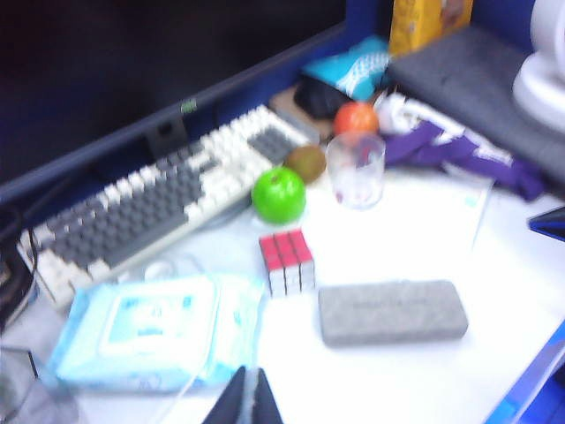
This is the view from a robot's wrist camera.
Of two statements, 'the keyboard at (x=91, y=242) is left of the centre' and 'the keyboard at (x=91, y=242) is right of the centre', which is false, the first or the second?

the second

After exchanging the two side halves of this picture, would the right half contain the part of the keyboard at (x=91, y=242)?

yes

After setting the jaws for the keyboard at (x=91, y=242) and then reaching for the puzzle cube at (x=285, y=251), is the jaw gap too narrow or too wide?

too wide

